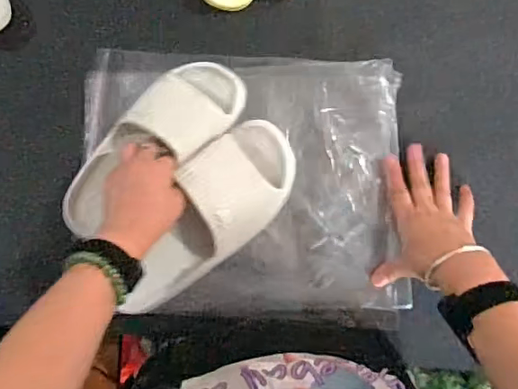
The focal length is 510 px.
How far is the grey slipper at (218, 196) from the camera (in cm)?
59.0
